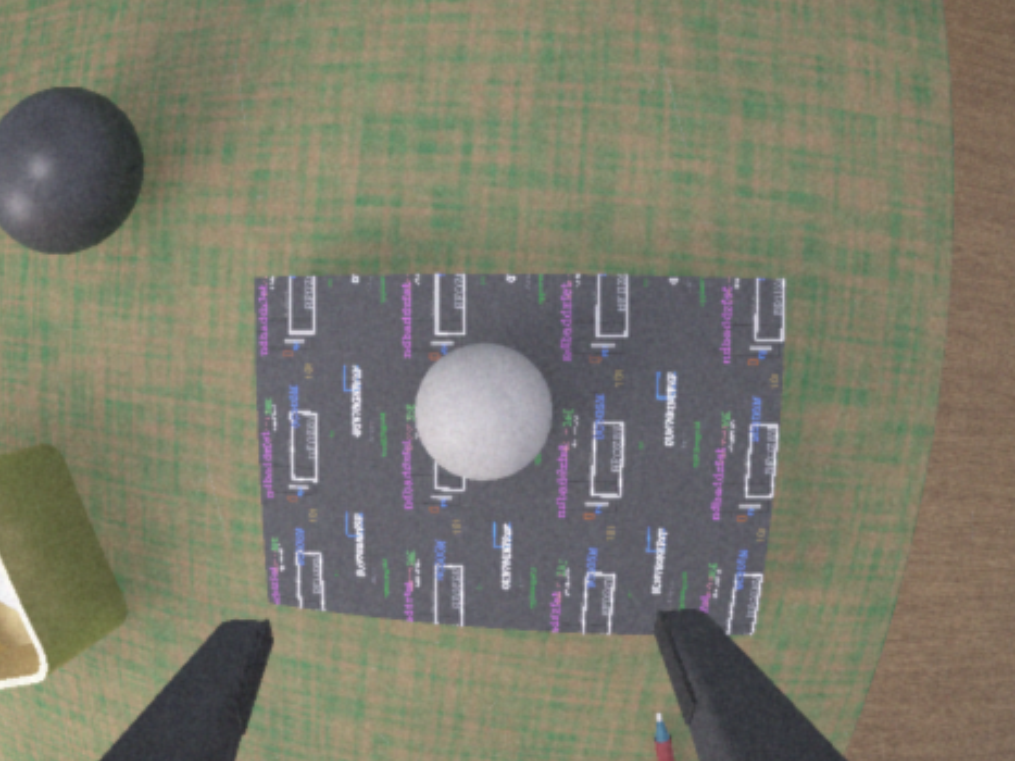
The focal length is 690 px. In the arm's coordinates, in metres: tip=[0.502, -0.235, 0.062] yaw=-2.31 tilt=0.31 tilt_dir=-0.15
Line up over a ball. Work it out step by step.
Ball: pixel (483, 412)
Spot straight below the gripper: (524, 457)
Error right in the picture ~ -0.007 m
Error up in the picture ~ 0.022 m
Picture right, in the arm's axes = (cos(yaw), sin(yaw)) = (cos(-2.31), sin(-2.31)) = (-0.674, -0.739)
Picture up, in the arm's axes = (-sin(yaw), cos(yaw)) = (0.739, -0.674)
Move = error right * picture right + error up * picture up = -0.007 * (-0.674, -0.739) + 0.022 * (0.739, -0.674) = (0.021, -0.010) m
New position = tip + move = (0.502, -0.235) + (0.021, -0.010) = (0.523, -0.245) m
Length of the move = sqrt(0.021**2 + (-0.010)**2) = 0.023 m
Already lined up (within 0.02 m)? 0.023 >= 0.02, so no
